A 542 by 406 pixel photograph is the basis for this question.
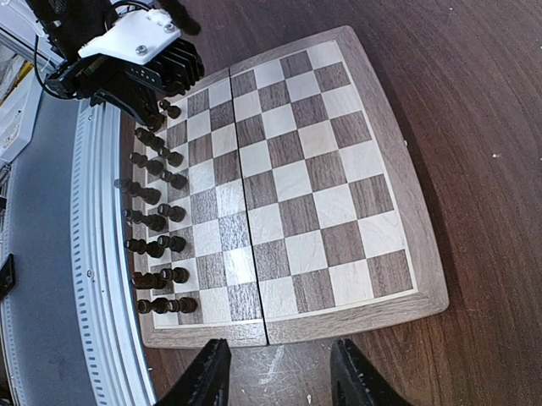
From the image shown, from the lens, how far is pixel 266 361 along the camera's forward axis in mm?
232

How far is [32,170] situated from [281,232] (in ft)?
2.037

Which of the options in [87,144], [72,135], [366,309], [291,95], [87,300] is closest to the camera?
[366,309]

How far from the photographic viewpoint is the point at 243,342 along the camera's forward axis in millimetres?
218

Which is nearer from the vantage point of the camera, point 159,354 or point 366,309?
point 366,309

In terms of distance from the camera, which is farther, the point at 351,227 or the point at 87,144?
the point at 87,144

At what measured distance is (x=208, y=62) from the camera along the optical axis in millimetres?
353

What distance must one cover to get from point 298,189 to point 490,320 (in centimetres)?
20.0

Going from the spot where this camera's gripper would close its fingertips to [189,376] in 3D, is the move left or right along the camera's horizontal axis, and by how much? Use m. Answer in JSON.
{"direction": "left", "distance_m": 0.026}

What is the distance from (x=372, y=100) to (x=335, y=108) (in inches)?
1.33

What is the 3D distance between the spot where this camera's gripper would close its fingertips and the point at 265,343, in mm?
134

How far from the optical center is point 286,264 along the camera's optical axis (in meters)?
0.223

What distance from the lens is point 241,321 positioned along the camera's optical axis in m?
0.223

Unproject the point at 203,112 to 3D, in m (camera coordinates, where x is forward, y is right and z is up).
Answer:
(0.296, -0.077, 0.096)

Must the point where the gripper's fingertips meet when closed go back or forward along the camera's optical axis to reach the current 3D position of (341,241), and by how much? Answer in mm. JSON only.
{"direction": "forward", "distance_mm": 121}

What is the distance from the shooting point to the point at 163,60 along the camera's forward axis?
151 millimetres

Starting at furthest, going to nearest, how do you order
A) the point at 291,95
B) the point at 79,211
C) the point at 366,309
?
the point at 79,211
the point at 291,95
the point at 366,309

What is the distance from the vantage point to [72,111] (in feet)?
1.553

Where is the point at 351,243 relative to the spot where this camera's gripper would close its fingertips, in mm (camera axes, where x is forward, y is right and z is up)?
(118, 57, 23)

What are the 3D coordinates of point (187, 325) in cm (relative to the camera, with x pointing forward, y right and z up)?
(24.0, -8.0, -11.4)

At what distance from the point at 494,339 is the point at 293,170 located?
228 mm

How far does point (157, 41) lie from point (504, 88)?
0.313 meters

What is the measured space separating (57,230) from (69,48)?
0.356 metres

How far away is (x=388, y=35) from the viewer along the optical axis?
27.0 centimetres

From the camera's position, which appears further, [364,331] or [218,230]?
[218,230]

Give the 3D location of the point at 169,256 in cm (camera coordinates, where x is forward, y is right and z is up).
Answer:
(26.5, -10.2, -5.4)

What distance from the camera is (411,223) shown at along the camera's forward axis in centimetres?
19.9
